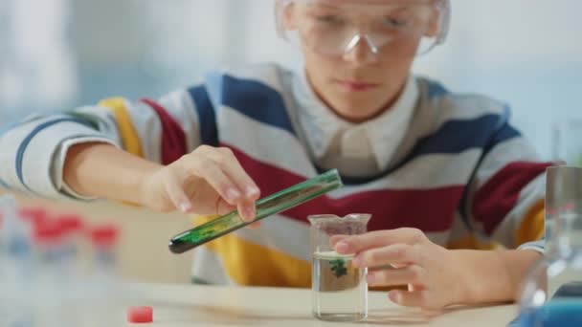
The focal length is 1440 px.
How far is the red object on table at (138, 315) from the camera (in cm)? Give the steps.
Edges: (127, 314), (153, 314)
True span: about 2.0 cm
Span in the image = 153 - 127 = 26 px
Depth = focal length * true span / span in the image = 1440 * 2.0 / 26 = 110.8 cm
